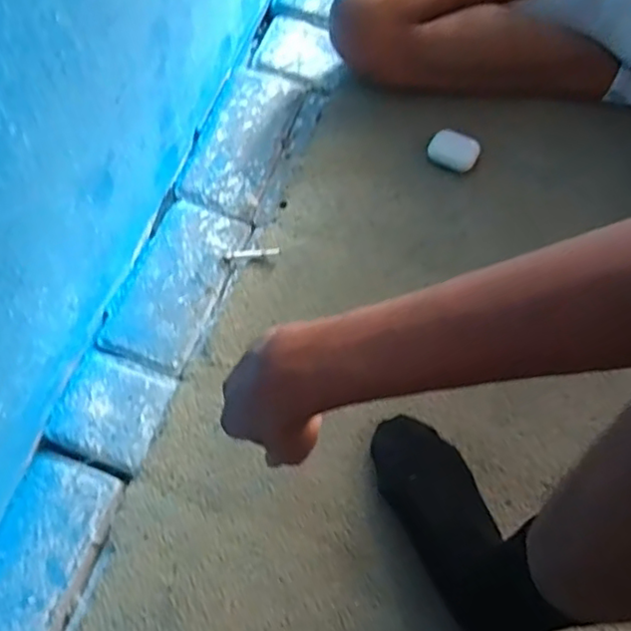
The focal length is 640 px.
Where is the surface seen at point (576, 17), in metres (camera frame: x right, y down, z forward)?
(0.319, -0.365, 0.783)

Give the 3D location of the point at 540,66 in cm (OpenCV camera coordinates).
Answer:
(27.4, -30.5, 78.1)

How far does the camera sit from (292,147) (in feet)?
2.68

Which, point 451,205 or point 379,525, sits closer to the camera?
point 379,525

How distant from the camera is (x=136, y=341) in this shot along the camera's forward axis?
724mm

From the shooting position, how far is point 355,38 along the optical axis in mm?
786

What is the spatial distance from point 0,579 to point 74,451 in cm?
14.2

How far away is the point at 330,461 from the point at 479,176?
15.59 inches

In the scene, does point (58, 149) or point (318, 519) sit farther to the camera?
point (318, 519)

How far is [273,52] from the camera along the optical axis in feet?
2.86

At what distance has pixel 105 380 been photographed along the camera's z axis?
0.70 meters

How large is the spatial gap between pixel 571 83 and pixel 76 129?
0.59 meters

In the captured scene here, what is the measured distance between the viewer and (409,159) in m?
0.80

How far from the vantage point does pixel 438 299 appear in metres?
0.28

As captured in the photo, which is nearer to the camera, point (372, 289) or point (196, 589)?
point (196, 589)

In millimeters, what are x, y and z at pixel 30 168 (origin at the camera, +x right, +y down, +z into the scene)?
(-240, -123, 525)

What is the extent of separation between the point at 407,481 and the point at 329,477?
0.08 meters

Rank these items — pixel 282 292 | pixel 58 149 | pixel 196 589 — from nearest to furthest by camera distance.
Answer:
pixel 58 149 < pixel 196 589 < pixel 282 292

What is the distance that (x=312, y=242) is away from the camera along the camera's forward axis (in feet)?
2.52

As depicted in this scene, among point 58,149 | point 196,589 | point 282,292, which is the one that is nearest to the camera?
point 58,149

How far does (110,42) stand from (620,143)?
0.60 m

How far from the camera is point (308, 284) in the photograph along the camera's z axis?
749 millimetres

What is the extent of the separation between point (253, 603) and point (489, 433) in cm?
29.4
